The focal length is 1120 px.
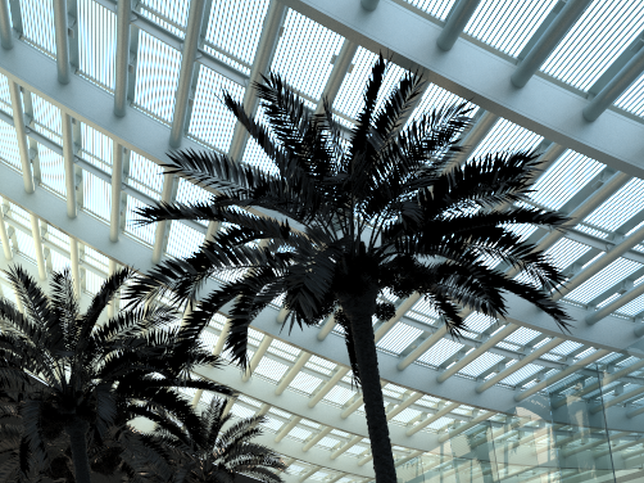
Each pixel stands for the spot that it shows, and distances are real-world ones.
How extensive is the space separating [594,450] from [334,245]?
12.1 ft

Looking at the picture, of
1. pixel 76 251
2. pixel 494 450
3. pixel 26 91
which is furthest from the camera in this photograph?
pixel 76 251

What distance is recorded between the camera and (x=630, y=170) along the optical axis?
14.0 m

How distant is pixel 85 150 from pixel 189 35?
6.92 metres

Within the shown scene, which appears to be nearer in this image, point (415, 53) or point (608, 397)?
point (608, 397)

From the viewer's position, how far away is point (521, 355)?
22.8 m

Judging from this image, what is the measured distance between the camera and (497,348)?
74.6ft

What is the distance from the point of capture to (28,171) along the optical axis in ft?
78.2

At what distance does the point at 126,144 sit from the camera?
63.3 feet

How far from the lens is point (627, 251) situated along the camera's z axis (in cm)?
1711

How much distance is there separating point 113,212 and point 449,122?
1183 cm

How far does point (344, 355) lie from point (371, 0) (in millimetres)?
12613

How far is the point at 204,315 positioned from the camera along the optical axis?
44.8 feet

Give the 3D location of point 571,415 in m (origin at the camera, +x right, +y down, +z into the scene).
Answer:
(2.18, 1.47, 9.65)

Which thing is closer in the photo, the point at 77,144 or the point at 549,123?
the point at 549,123

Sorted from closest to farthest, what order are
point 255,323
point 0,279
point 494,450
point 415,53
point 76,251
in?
point 494,450 → point 415,53 → point 255,323 → point 76,251 → point 0,279

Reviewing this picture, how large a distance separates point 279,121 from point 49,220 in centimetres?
1318

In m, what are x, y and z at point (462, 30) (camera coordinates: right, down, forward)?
(1.60, -2.30, 13.43)

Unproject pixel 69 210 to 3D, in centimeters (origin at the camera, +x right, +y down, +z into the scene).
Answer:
(-515, -54, 2449)

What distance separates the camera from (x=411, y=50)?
45.0ft

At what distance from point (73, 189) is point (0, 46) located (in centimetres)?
461

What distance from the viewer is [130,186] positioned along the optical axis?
73.0ft
